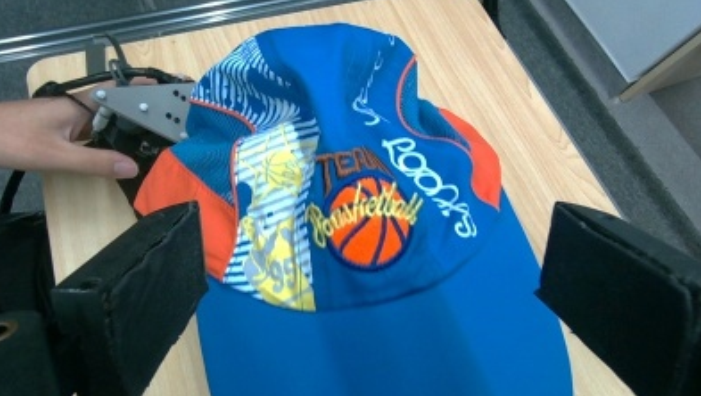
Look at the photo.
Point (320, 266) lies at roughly 5.5 in from the camera.
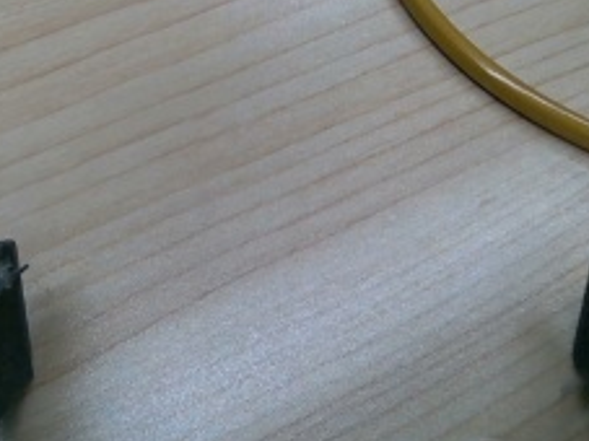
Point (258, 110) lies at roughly 6.5 in from the camera.
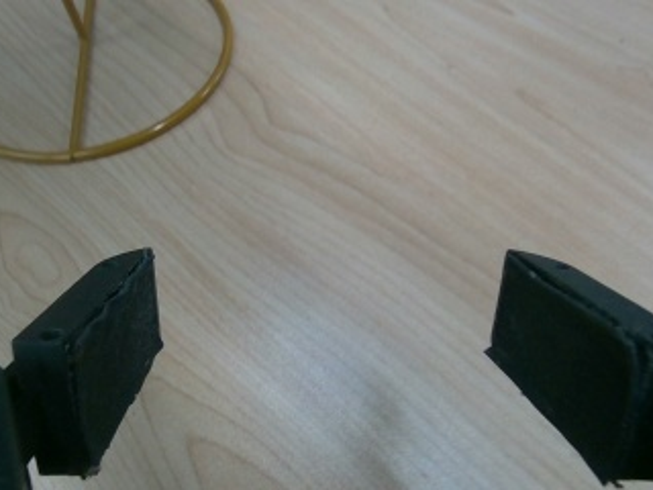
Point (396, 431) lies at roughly 6.3 in from the camera.
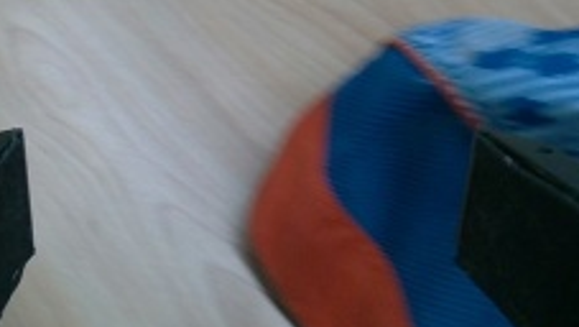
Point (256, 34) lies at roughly 9.3 in from the camera.
